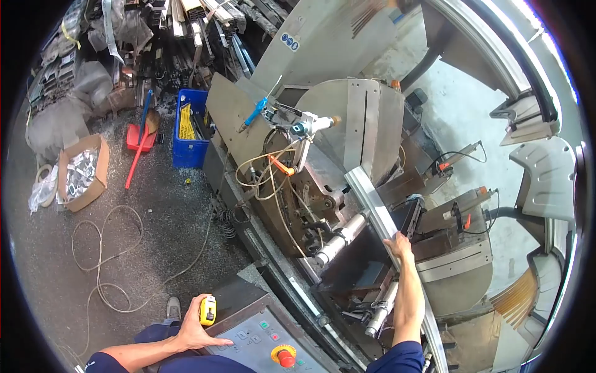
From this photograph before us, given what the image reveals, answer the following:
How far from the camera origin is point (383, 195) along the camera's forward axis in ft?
2.33

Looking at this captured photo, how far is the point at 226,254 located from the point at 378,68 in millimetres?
2625

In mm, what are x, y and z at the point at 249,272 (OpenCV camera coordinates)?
(-278, 479, 1019)

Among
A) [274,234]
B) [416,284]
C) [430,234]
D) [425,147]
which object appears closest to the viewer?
[416,284]

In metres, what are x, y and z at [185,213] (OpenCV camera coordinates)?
(-0.872, 0.185, 1.311)

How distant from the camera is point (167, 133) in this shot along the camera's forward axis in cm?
145.8

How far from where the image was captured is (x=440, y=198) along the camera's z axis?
7.114 feet

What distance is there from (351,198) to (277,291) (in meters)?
1.17

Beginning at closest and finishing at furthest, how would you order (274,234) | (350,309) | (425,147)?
(350,309)
(274,234)
(425,147)

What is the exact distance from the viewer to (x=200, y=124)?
1.62m

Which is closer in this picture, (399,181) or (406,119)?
(399,181)

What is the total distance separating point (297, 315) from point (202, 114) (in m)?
2.05

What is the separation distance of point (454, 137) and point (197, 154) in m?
2.81

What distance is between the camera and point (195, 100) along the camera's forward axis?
5.080 feet

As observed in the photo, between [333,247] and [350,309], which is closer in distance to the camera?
[333,247]

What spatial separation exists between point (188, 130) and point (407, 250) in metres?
1.70

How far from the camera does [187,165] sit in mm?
1463

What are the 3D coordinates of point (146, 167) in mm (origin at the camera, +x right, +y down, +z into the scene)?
(-1273, -196, 1229)

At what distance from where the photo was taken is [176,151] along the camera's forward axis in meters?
1.23

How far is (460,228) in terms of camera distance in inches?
20.53

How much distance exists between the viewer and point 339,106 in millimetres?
690

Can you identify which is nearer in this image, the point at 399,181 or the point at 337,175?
the point at 399,181

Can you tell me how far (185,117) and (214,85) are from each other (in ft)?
2.39
